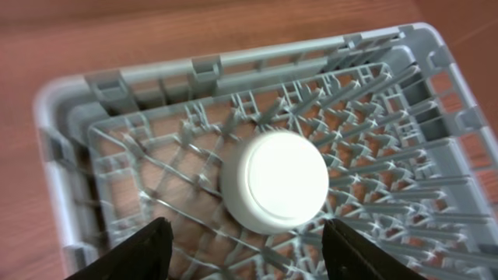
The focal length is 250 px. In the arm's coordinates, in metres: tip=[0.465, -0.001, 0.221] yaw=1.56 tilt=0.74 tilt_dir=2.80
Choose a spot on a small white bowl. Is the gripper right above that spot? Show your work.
Small white bowl: at (274, 182)
Spot straight below the gripper: (194, 213)
Error right in the image ≈ 0.066 m
Error up in the image ≈ 0.032 m
Image right, in the arm's axes = (cos(yaw), sin(yaw)) = (cos(1.56), sin(1.56)) = (0.011, 1.000)
Image up, in the arm's axes = (-sin(yaw), cos(yaw)) = (-1.000, 0.011)
Move = error right × image right + error up × image up = 0.066 × (0.011, 1.000) + 0.032 × (-1.000, 0.011) = (-0.031, 0.066) m
Target = tip + move = (0.465, -0.001) + (-0.031, 0.066) = (0.434, 0.065) m
Distance to move = √((-0.031)² + 0.066²) = 0.073 m
Lined up (within 0.02 m)? 0.073 ≥ 0.02, so no
